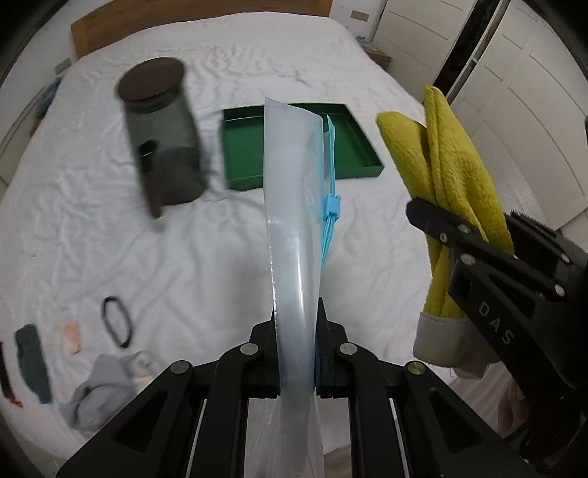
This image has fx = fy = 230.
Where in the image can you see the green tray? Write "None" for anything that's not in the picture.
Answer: 352,154
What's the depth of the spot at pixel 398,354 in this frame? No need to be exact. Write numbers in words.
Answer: Thirty-two centimetres
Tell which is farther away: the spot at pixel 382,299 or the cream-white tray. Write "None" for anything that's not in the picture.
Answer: None
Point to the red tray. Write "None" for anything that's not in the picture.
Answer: None
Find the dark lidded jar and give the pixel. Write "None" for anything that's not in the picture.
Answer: 161,135
